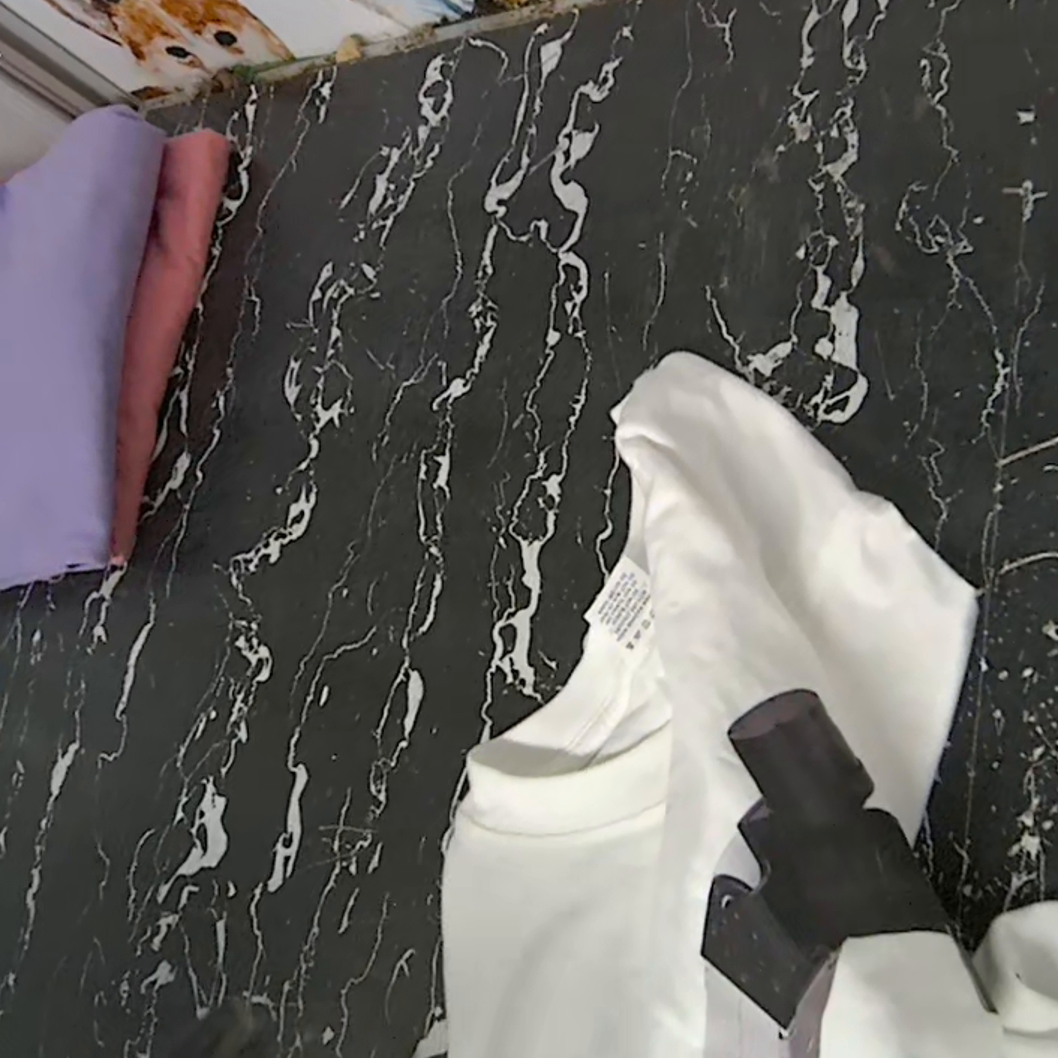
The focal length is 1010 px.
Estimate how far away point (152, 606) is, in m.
0.551
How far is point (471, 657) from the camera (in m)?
0.443
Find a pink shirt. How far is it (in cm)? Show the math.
Position in the image: (171, 300)
Opposite edges: (107, 563), (202, 130)
Size in pixels = sqrt((202 - 107)^2 + (563 - 130)^2) = 443 px
True size ≈ 24.5 cm
Depth = focal length * true size / size in pixels = 1010 * 24.5 / 443 = 55.9 cm
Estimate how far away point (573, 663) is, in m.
0.418
